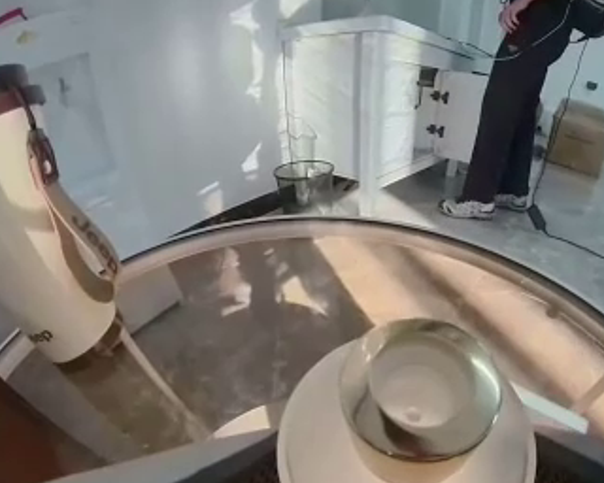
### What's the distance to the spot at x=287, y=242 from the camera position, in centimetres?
32.8 centimetres

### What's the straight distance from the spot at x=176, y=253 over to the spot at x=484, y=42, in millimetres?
3291 millimetres

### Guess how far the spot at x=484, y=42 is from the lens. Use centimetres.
218.6 centimetres

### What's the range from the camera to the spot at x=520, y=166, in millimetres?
1114 millimetres

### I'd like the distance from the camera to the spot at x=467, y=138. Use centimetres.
124.6 centimetres

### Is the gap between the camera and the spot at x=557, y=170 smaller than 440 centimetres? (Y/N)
Y

